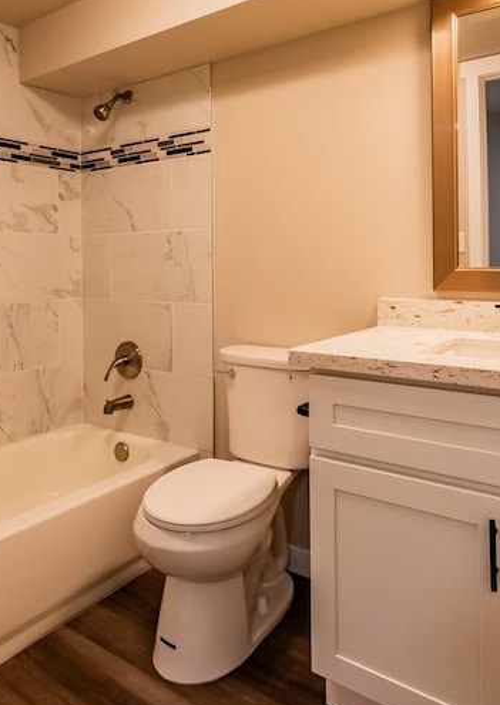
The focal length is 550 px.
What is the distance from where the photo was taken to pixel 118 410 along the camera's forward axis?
2.58 metres

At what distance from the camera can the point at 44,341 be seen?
99.6 inches

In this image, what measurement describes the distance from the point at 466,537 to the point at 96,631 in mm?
1239

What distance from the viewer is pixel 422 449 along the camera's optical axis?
124 cm

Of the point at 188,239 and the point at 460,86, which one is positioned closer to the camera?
the point at 460,86

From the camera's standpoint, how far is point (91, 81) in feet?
7.41

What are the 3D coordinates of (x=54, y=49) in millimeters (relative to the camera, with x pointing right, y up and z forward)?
(-810, 1260, 2077)

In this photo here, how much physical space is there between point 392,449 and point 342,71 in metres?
1.31

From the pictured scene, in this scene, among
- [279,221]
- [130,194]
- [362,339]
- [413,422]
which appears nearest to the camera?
[413,422]

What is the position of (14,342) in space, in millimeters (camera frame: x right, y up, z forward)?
(-1045, 58, 2403)

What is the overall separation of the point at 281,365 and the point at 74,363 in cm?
126

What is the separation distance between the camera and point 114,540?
6.63 ft

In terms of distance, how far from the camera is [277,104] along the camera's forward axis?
1965mm

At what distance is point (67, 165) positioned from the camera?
252 centimetres

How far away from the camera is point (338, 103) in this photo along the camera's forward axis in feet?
6.03

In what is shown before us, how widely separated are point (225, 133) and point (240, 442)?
3.95 ft

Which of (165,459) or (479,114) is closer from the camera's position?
(479,114)

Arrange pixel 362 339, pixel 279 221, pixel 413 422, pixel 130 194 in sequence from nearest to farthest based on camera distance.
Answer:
pixel 413 422
pixel 362 339
pixel 279 221
pixel 130 194

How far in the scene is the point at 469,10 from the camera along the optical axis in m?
1.53

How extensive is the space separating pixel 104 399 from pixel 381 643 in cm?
169

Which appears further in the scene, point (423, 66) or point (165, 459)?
point (165, 459)

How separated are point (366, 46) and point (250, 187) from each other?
25.7 inches

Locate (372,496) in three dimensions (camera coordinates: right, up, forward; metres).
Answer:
(0.28, -0.32, 1.33)
